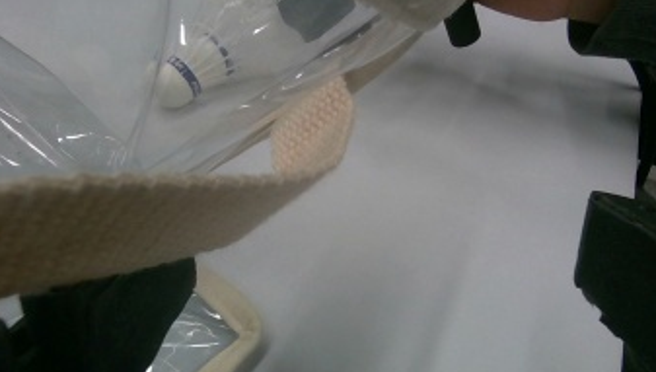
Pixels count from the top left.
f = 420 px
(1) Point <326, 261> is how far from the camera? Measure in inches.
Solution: 7.5 in
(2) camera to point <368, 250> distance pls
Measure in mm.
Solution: 198 mm
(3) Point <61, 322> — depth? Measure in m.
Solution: 0.058 m
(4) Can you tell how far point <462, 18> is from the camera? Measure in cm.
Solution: 29.6 cm
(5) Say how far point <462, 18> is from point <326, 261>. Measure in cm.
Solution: 21.0 cm
